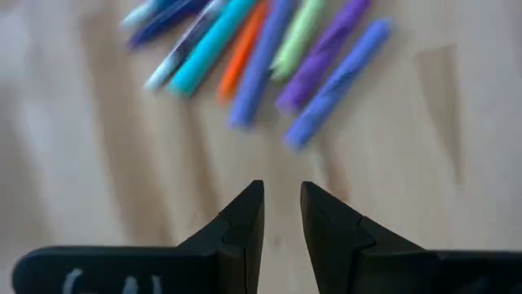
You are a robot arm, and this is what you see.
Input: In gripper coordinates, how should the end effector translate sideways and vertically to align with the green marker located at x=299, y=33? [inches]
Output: right 0.7, up 2.8
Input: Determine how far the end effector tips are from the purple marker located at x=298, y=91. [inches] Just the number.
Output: 4.4
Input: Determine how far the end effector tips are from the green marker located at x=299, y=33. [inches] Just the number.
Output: 5.6
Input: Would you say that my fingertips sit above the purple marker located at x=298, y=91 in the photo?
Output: no
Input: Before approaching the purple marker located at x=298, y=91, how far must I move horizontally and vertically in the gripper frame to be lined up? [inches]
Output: right 0.6, up 1.1
